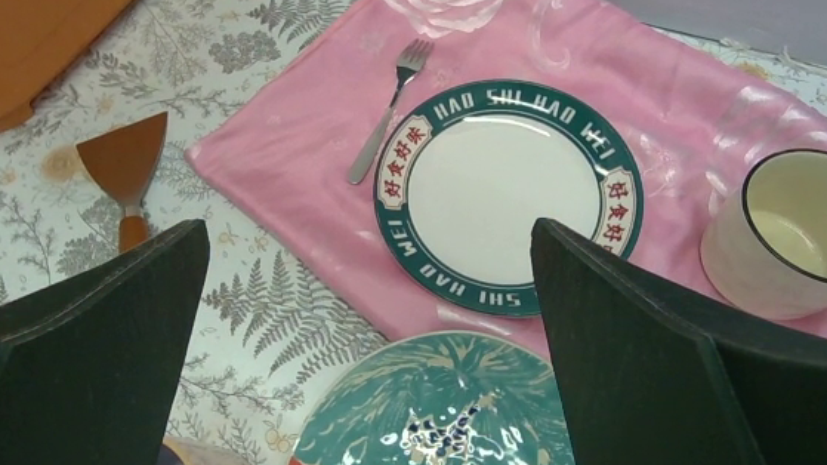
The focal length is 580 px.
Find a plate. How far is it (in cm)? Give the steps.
Position in the image: (493, 156)
Edge pixels: (398, 261), (610, 124)
Size in the image = sqrt((610 - 398)^2 + (261 - 124)^2) = 252 px
Actual size: about 19.9 cm
Distance = focal length * actual size / size in the image = 580 * 19.9 / 252 = 45.8 cm
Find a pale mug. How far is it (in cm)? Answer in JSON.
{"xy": [789, 218], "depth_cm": 40.1}
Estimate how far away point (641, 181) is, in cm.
42.6
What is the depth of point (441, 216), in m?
0.45
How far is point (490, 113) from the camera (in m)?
0.49
